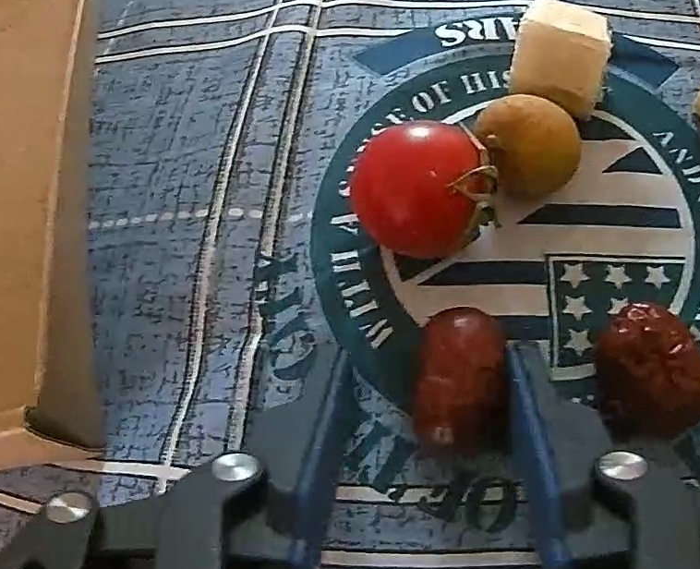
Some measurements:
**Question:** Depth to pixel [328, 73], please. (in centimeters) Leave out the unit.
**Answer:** 17

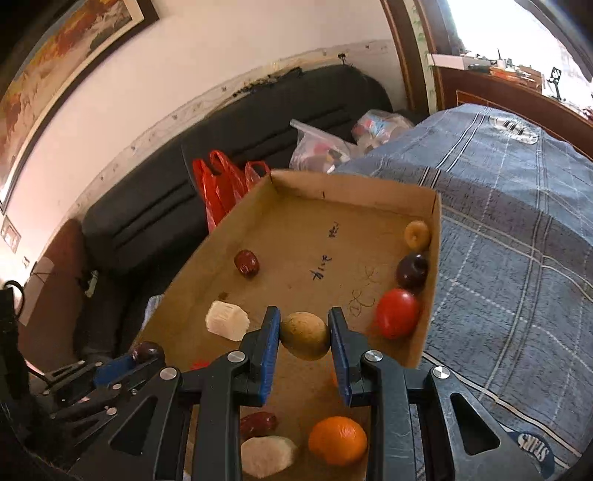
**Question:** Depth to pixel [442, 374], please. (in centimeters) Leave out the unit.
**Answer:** 6

